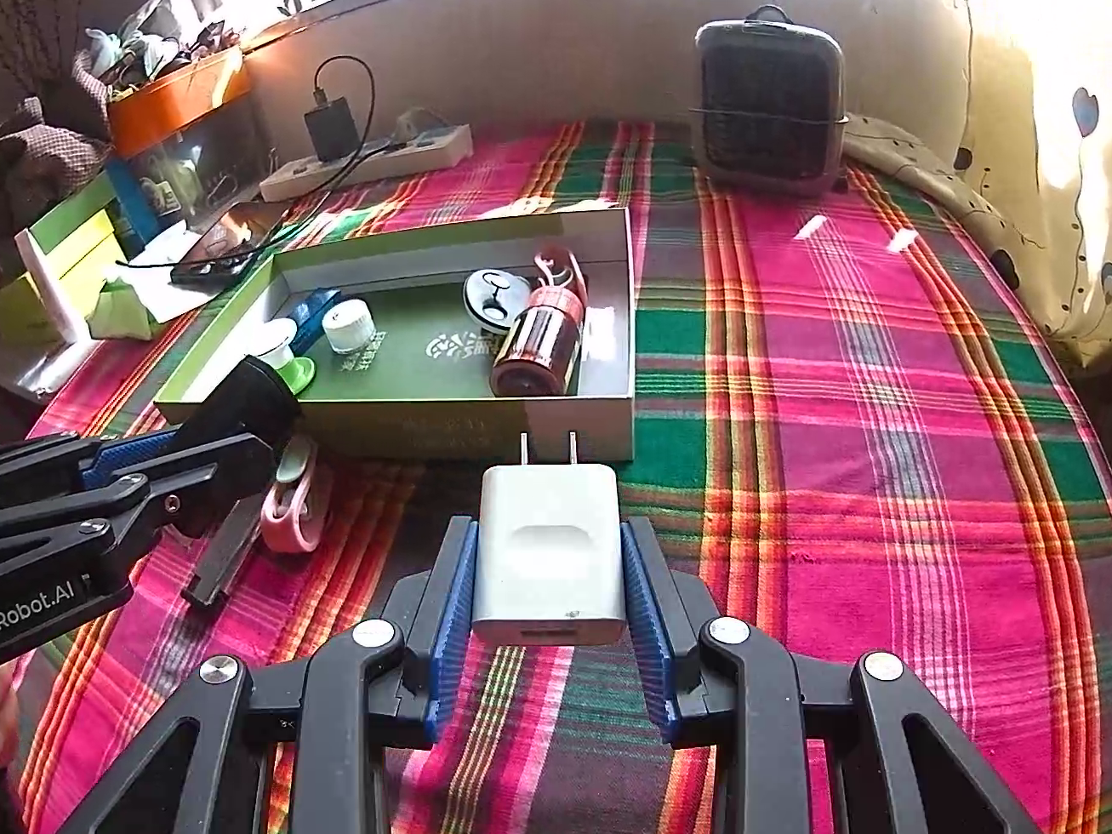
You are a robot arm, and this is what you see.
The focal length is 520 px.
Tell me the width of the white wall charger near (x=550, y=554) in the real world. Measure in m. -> That'd be about 0.031 meters.
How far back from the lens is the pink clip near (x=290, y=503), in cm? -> Maybe 18.9 centimeters.
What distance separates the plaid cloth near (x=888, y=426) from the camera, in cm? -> It's 19.0 centimeters away.
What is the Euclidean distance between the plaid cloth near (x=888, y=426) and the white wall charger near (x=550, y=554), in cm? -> ~17.0 centimeters
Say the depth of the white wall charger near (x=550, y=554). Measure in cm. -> Depth: 10.9 centimeters.
